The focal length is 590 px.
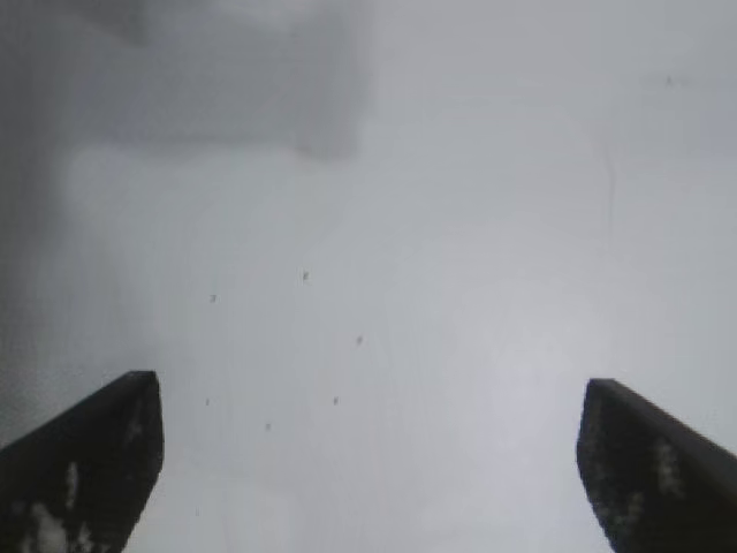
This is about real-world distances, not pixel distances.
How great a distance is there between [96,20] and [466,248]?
8.35 inches

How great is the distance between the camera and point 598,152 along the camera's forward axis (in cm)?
29.8

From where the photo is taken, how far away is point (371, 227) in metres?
0.301

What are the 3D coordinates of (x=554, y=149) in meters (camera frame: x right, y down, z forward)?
(0.091, -0.057, 0.297)

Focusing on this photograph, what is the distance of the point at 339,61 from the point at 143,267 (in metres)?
0.143

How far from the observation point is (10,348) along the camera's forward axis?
31.0 cm

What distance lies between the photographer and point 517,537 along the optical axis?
0.333m

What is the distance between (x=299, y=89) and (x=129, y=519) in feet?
0.741

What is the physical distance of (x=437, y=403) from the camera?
0.317m

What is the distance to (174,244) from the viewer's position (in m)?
0.302

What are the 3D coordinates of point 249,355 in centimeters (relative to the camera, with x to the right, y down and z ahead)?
(-6.5, 4.8, 31.1)

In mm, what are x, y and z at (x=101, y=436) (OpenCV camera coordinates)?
(-44, 28, 96)

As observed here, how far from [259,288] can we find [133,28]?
0.140m

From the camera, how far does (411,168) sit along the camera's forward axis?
29.7 centimetres

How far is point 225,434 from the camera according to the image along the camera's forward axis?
31.8 cm

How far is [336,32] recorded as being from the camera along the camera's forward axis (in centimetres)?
28.8

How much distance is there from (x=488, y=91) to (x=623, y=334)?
0.477ft

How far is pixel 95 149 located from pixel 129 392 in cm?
22.5
